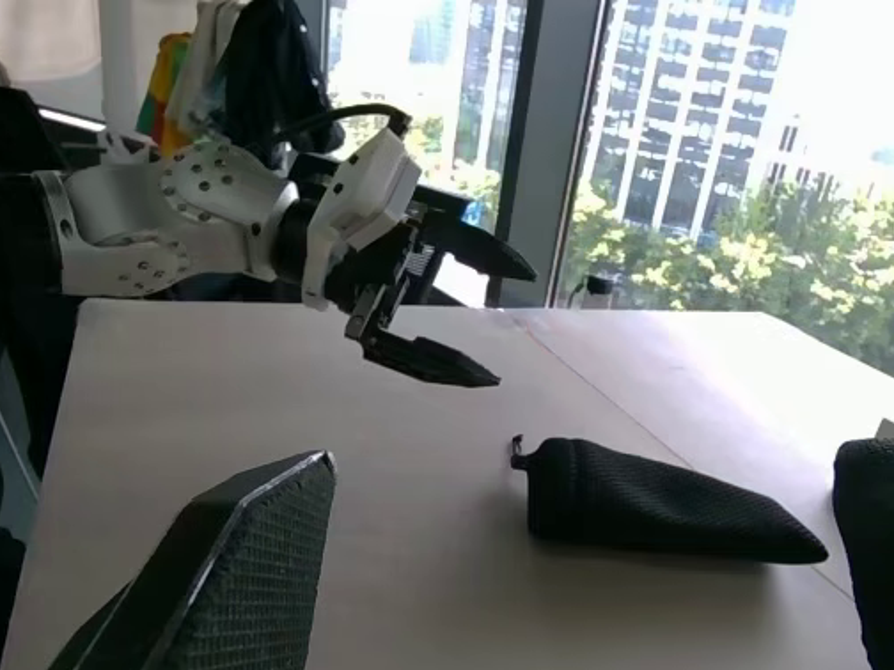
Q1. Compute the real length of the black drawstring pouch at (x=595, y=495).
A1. 14.6 cm.

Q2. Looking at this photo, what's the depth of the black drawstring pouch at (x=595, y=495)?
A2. 36.9 cm.

